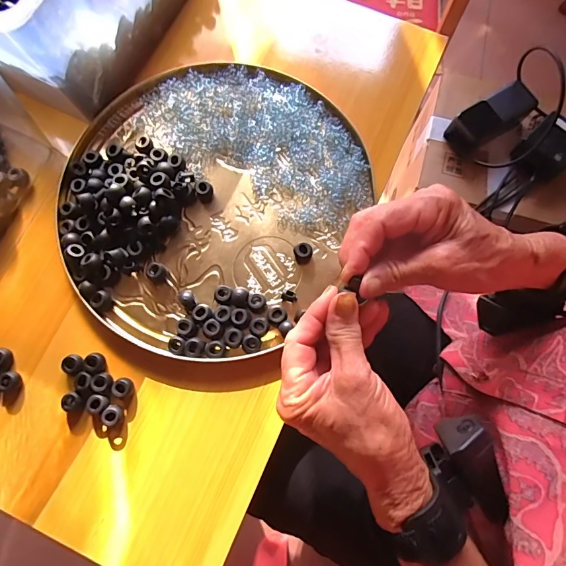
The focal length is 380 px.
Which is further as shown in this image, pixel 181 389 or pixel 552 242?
pixel 181 389

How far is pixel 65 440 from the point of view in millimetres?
326

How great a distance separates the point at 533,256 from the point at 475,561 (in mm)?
205

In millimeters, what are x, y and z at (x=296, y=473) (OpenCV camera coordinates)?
(12, 172, 347)

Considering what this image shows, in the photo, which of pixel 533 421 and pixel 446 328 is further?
pixel 446 328

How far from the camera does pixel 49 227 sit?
0.373 m

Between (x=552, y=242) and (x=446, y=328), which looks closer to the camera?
(x=552, y=242)

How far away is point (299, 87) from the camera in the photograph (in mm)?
391

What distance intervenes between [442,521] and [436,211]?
7.56 inches

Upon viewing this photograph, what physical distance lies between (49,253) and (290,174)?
24.3 cm

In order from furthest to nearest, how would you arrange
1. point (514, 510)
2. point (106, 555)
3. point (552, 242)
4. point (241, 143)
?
point (241, 143), point (106, 555), point (552, 242), point (514, 510)

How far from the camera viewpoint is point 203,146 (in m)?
0.381

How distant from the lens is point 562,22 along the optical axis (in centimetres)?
106.2

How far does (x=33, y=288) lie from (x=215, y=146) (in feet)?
0.718

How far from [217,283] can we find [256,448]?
0.149m

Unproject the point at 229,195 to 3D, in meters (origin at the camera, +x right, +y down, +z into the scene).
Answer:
(-0.052, -0.086, 0.377)

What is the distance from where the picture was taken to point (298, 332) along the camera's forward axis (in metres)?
0.258

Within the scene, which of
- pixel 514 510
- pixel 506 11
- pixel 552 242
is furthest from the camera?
pixel 506 11

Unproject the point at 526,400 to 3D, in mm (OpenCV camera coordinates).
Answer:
(173, 83, 273)

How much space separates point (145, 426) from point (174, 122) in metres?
0.289

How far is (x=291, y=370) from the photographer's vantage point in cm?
25.3

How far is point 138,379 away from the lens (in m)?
0.339

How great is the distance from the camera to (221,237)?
36.5 cm
